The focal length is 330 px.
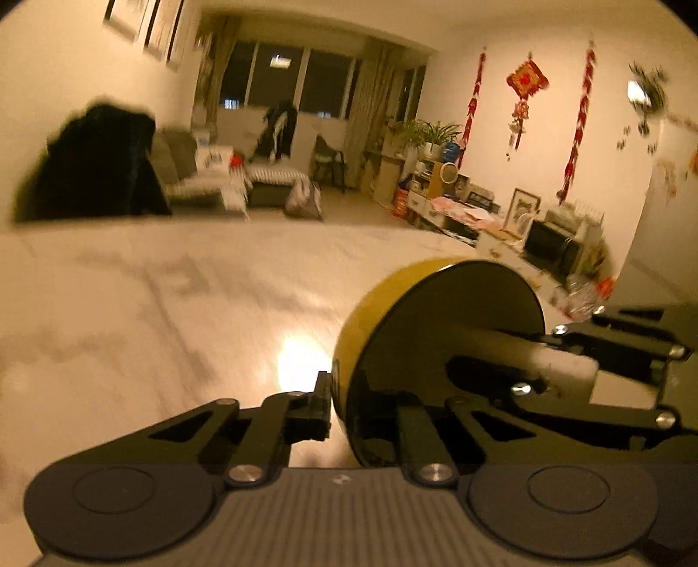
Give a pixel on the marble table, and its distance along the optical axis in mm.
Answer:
(152, 305), 268 mm

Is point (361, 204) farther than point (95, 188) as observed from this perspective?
Yes

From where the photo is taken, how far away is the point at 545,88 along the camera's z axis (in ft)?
6.270

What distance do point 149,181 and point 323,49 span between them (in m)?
4.139

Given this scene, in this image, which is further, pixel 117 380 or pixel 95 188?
pixel 95 188

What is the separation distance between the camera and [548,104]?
193.6 centimetres

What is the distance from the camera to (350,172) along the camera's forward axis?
458.8 cm

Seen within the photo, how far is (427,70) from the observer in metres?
3.371

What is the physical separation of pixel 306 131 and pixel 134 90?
9.872 feet

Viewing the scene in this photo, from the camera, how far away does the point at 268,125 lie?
3.219m

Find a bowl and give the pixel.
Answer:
(371, 314)

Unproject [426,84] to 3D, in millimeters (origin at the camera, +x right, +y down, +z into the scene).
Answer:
(1115, -2864, 3430)

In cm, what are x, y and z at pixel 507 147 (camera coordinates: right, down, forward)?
(153.4, -144.5, 245.8)

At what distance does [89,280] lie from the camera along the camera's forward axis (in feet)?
0.915

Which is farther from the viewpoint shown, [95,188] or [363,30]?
[363,30]

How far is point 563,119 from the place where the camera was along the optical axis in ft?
6.019

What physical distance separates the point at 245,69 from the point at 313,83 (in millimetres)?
985

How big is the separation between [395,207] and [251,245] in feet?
11.834

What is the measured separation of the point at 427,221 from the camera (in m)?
3.174

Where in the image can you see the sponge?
[562,364]
